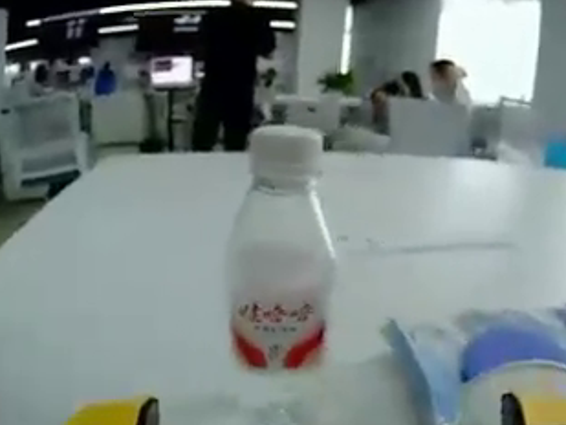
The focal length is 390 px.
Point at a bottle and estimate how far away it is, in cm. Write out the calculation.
Position in the image: (283, 261)
Endpoints: (228, 283), (332, 283)
Span in the image = 332 - 228 = 104 px
Physical span ≈ 4.8 cm
Distance = focal length × physical span / span in the image = 390 × 4.8 / 104 = 18.0 cm
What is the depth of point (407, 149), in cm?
164.9
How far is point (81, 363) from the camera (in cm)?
25.1
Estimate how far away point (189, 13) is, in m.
2.748
